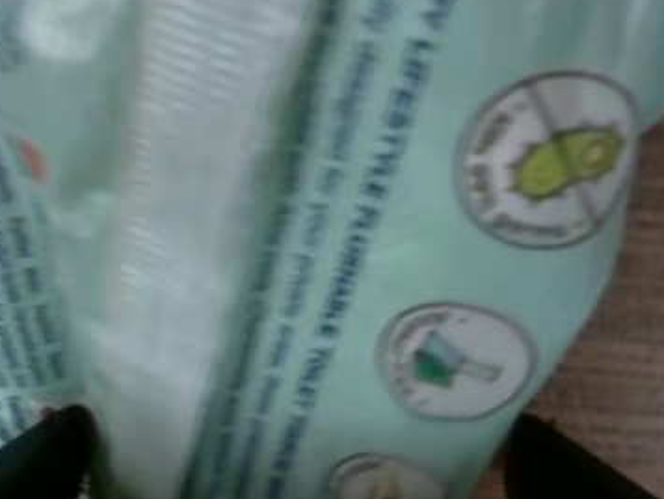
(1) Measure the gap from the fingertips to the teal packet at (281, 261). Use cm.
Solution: 4 cm
